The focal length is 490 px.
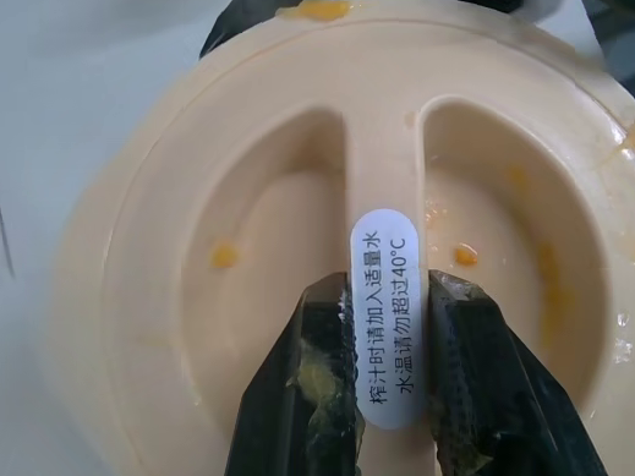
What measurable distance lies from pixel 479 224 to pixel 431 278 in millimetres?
25

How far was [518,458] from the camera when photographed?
59mm

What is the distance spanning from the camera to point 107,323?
10.2 cm

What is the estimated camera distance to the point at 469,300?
3.22 inches

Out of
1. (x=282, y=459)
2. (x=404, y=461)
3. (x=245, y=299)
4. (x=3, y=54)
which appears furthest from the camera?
(x=3, y=54)

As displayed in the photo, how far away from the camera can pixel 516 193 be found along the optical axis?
111 mm

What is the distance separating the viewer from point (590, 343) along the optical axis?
9.5 centimetres

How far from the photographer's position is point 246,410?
66mm

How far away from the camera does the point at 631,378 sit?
9.1 centimetres

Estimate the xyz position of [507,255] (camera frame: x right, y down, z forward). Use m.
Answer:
(0.044, 0.004, 0.110)

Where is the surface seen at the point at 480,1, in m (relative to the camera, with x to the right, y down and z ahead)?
(0.048, -0.070, 0.140)

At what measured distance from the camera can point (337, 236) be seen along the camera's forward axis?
111 mm

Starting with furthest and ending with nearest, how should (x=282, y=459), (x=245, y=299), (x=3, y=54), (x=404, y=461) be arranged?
(x=3, y=54) → (x=245, y=299) → (x=404, y=461) → (x=282, y=459)

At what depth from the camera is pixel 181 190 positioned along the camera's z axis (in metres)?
0.107

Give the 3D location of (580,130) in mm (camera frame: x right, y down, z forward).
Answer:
(59, -24, 106)

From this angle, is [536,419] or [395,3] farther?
[395,3]

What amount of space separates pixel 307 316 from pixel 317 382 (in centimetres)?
1.7

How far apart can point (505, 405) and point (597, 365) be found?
0.044 metres

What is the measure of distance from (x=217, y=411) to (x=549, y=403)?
0.063m

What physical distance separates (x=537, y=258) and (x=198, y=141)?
0.270ft

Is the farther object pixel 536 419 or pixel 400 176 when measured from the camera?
pixel 400 176

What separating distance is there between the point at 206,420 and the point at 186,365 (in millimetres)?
12

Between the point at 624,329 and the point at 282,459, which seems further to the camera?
the point at 624,329
